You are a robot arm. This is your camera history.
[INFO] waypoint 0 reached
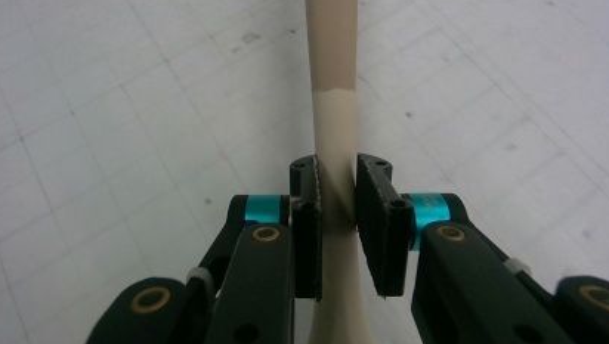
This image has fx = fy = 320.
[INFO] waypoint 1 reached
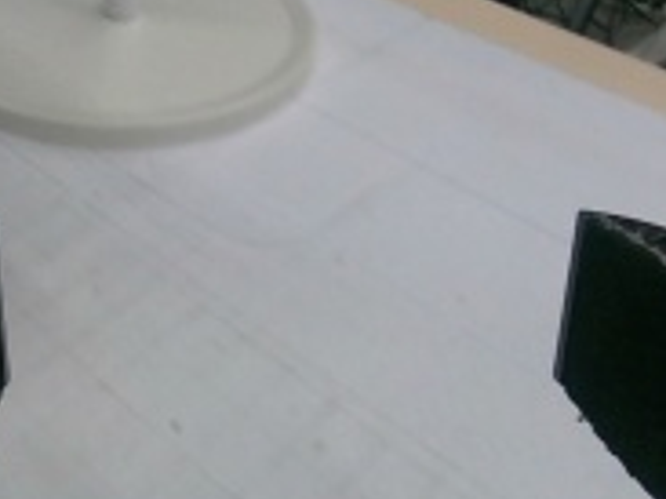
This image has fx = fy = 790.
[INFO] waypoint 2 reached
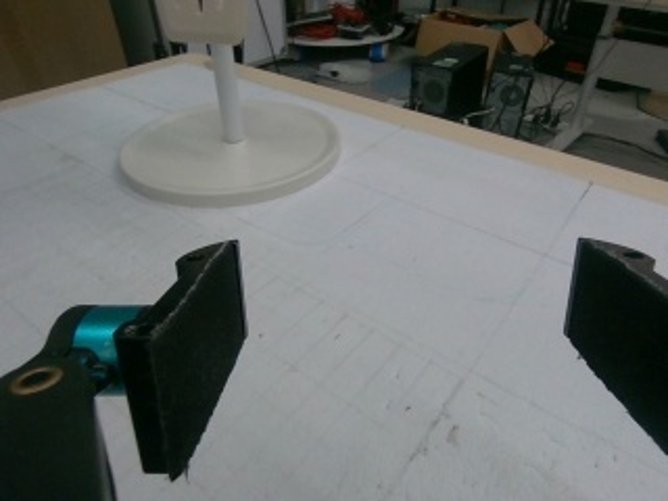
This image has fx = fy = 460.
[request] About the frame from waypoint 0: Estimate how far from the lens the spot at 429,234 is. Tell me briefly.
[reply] 68 mm.
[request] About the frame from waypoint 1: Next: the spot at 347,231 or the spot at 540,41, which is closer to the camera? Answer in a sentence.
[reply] The spot at 347,231 is closer to the camera.
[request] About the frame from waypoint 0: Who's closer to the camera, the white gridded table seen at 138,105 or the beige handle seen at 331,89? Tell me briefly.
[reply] the beige handle
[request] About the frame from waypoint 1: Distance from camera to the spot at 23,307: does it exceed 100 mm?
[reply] Yes.
